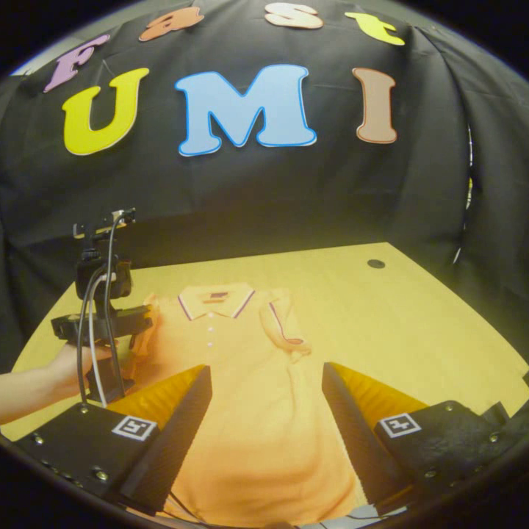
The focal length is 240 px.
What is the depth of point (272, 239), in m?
0.679
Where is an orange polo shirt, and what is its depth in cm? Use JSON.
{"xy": [244, 322], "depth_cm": 44.2}
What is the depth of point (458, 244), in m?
0.648
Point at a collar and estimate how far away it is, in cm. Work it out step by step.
Pixel: (214, 298)
Edge pixels: (180, 304), (249, 299)
Size in the image = √((249 − 180)² + (304 − 299)²) = 69 px
Actual size ≈ 15.4 cm
Distance = focal length × actual size / size in the image = 240 × 15.4 / 69 = 53.6 cm
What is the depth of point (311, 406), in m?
0.275
